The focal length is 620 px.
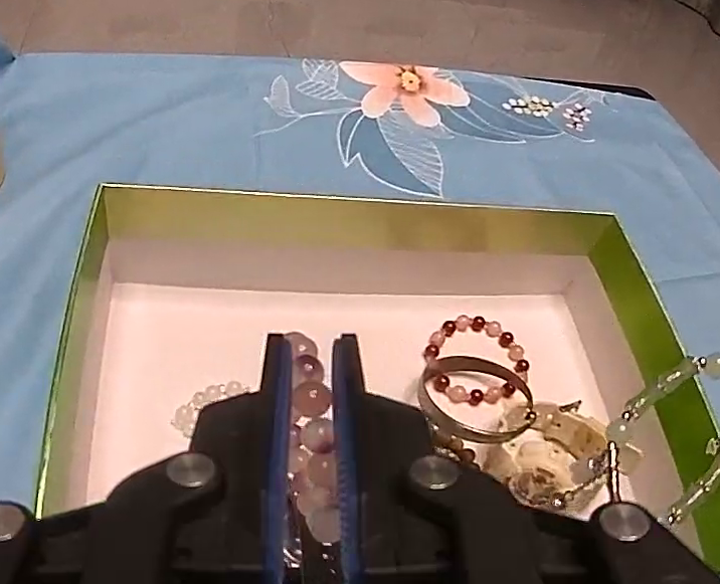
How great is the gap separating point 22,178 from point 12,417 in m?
0.168

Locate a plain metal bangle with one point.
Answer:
(475, 412)

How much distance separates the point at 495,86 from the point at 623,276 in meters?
0.279

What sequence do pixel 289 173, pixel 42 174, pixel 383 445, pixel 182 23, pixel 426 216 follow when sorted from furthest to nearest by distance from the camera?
pixel 182 23
pixel 289 173
pixel 42 174
pixel 426 216
pixel 383 445

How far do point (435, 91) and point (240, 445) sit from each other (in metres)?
0.462

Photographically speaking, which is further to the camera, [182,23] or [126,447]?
[182,23]

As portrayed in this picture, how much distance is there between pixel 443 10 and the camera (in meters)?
1.663

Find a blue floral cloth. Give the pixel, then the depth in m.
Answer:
(208, 121), 0.416 m

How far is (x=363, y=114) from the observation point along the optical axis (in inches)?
18.28

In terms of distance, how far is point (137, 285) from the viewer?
12.41 inches

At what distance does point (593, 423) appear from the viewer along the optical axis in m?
0.293

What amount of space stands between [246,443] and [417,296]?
0.881 ft

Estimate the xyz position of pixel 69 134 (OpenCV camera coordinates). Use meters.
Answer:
(-0.196, -0.103, 0.376)

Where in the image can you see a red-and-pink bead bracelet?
[476,325]

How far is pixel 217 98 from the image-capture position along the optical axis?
432 millimetres

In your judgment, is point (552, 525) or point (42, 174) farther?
point (42, 174)

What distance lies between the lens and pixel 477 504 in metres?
0.079

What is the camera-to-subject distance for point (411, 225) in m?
0.308

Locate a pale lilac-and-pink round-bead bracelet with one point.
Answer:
[319, 442]

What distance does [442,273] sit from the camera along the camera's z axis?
34.3 cm

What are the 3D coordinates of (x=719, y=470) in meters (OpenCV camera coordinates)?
(0.103, 0.055, 0.152)

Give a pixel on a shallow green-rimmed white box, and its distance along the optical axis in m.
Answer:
(661,322), 0.287 m
